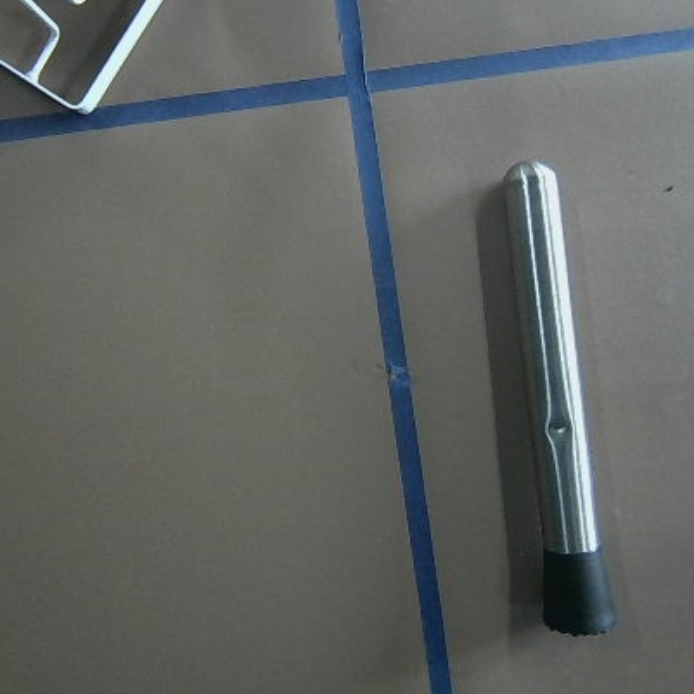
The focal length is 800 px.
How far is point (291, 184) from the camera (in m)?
0.36
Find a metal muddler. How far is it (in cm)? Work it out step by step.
Pixel: (580, 608)
Edges: (539, 163), (581, 634)
Apparent size = √((581 - 539)² + (634 - 163)²) = 473 px
True size ≈ 20.7 cm
Depth = focal length · true size / apparent size = 800 · 20.7 / 473 = 35.0 cm
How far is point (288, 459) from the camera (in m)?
0.37
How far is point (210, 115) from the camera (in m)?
0.36
